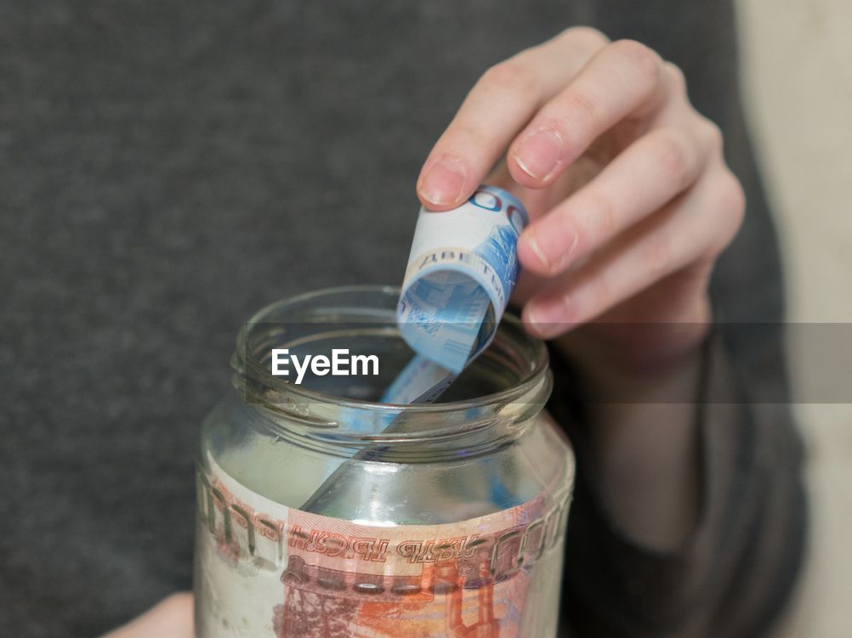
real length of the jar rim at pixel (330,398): 3.2 inches.
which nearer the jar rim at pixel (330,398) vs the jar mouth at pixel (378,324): The jar rim.
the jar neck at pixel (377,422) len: 3.1 inches.
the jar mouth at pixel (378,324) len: 3.4 inches.
